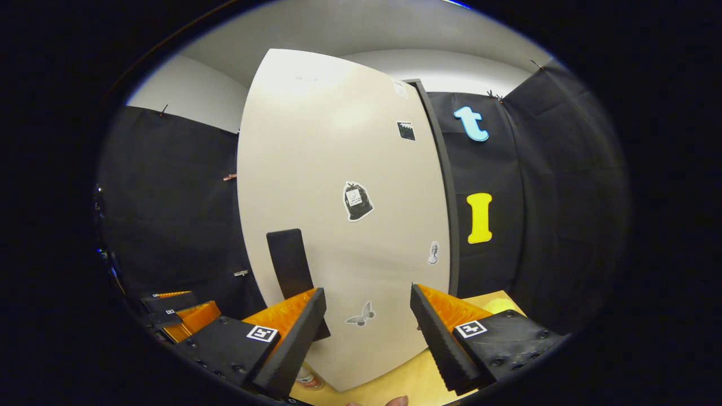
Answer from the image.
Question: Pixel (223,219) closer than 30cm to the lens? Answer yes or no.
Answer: No

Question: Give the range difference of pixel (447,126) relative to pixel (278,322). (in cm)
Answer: 85.2cm

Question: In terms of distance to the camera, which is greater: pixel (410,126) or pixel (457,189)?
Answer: Pixel (457,189)

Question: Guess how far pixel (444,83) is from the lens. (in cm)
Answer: 95.4cm

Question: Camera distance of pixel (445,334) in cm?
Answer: 6.4cm

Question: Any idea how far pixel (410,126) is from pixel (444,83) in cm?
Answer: 120.8cm

